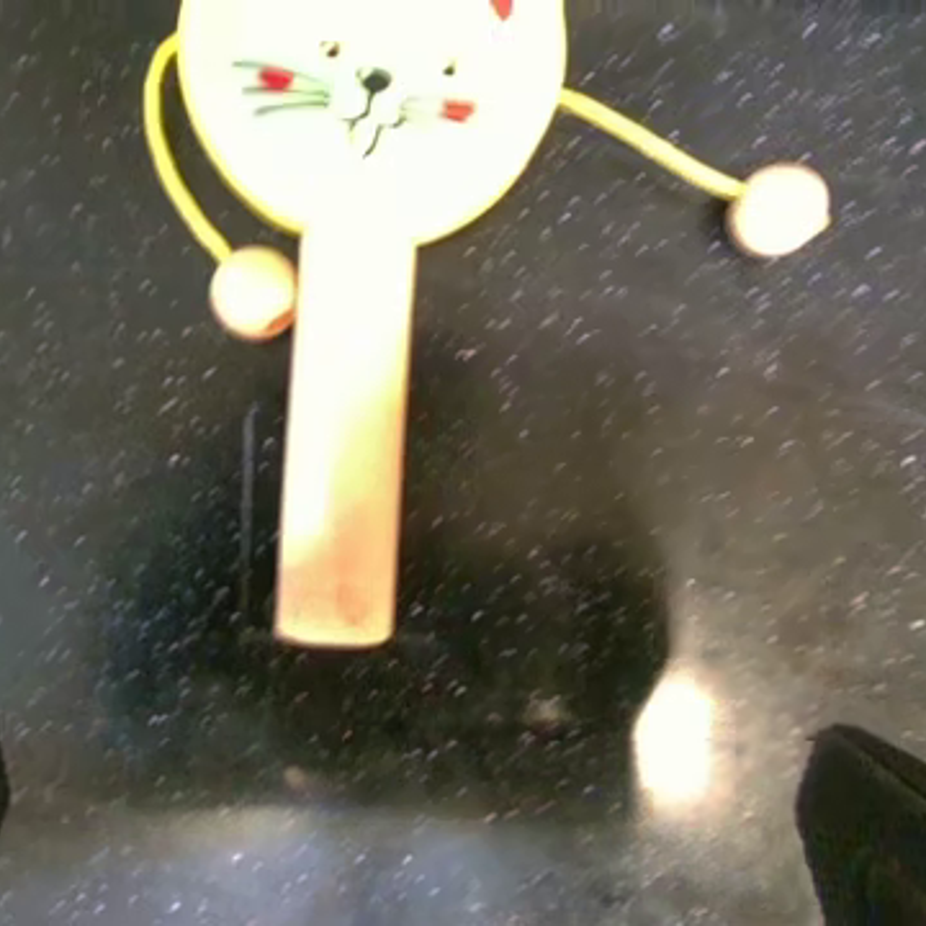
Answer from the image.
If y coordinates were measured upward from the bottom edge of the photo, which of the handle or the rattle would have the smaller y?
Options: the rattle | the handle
the handle
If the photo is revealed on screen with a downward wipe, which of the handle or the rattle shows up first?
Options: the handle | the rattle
the rattle
